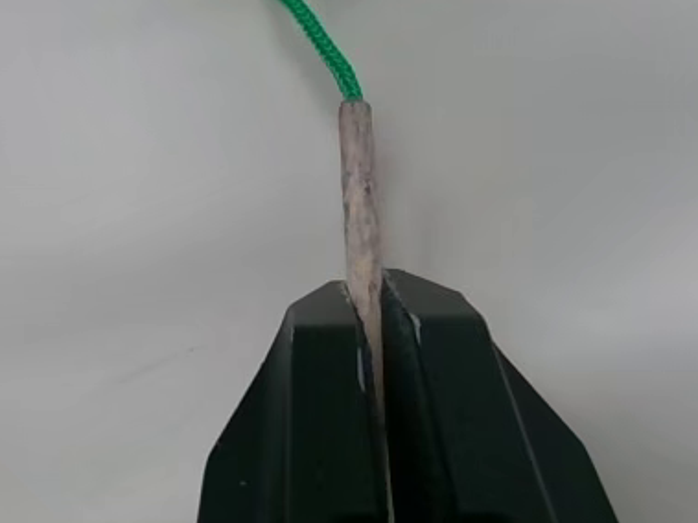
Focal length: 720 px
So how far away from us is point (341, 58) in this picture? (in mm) 108mm.
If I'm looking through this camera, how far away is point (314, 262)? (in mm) 100mm.
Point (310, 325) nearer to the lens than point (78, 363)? Yes.
